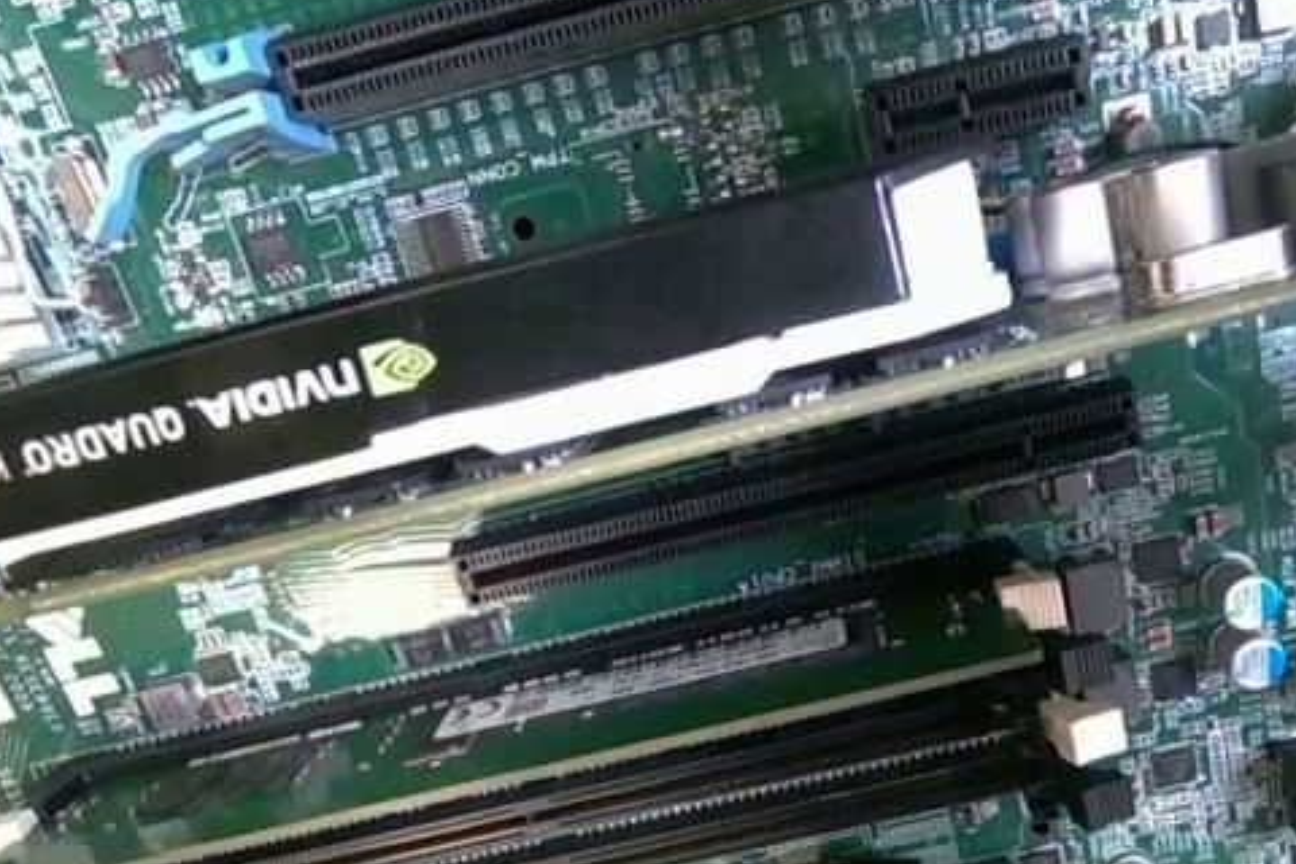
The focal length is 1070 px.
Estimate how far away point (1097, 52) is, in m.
0.127
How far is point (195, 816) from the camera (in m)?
0.130
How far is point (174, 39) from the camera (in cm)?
12.5
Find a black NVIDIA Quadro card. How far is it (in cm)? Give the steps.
Location: (668, 319)
Edges: (428, 280), (468, 446)
Span in the image = √((468 − 428)² + (446 − 280)²) = 171 px
Actual span ≈ 1.1 cm
Depth = focal length × actual span ÷ span in the image = 1070 × 1.1 ÷ 171 = 6.9 cm
